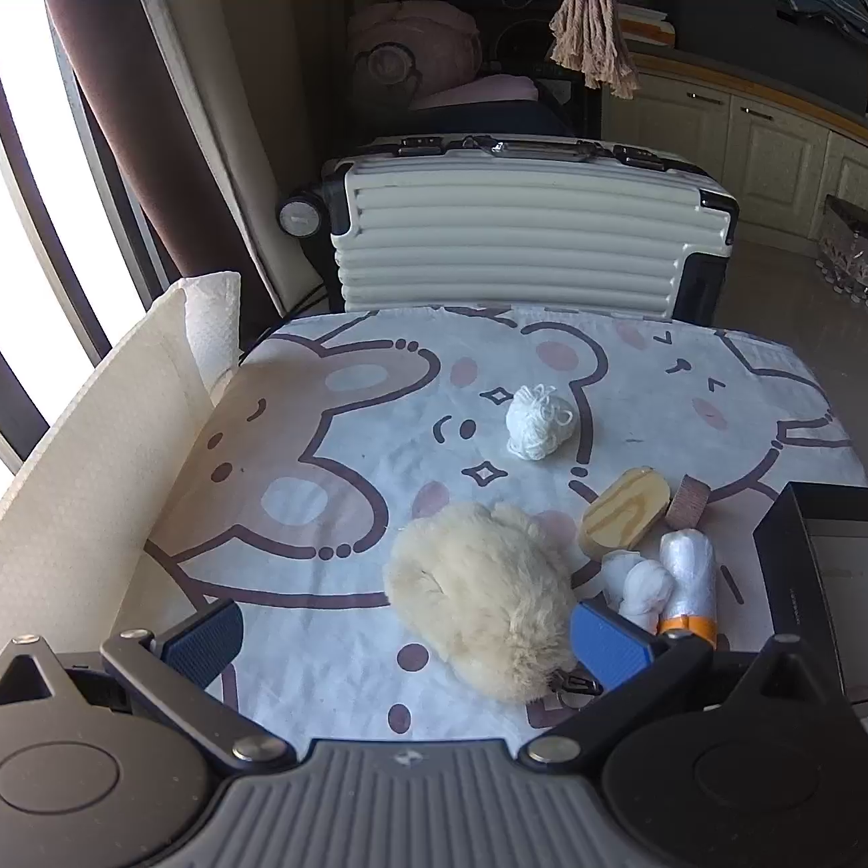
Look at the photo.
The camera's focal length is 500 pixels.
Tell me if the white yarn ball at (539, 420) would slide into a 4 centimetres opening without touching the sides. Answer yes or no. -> no
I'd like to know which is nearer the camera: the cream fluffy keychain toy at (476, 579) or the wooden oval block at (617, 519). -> the cream fluffy keychain toy
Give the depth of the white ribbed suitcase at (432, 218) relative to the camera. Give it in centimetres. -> roughly 49.4 centimetres
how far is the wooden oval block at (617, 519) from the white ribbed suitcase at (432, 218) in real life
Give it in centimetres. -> roughly 37.5 centimetres
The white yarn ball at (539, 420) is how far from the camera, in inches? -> roughly 15.6 inches
